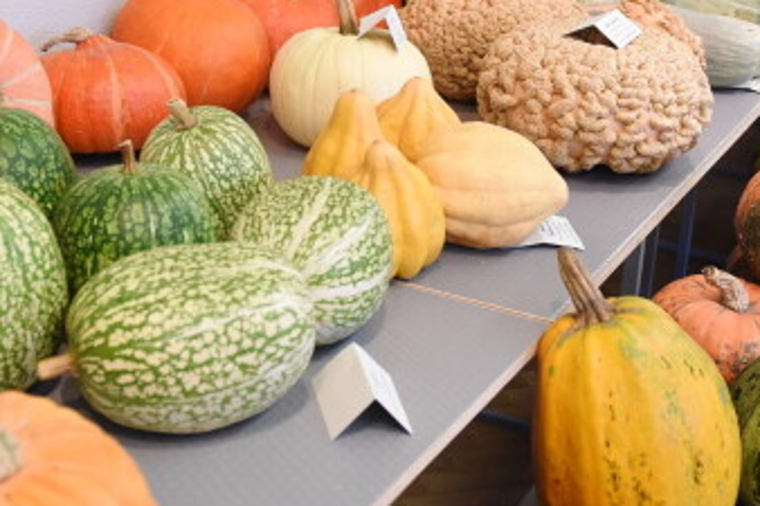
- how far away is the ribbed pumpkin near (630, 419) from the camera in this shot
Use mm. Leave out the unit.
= 1485
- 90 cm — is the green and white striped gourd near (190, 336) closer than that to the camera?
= Nope.
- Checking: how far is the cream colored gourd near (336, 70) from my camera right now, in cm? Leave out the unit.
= 193.5
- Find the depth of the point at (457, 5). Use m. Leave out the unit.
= 2.199
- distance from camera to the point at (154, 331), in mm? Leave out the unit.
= 1294
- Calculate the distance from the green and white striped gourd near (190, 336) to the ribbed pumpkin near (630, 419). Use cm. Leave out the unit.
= 48.0
